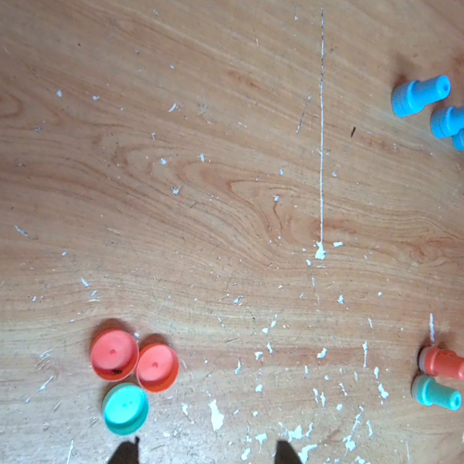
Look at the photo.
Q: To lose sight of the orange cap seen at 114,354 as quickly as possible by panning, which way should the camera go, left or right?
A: Right
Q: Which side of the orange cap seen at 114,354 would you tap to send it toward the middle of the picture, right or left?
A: Left
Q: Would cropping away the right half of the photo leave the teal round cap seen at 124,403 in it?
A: Yes
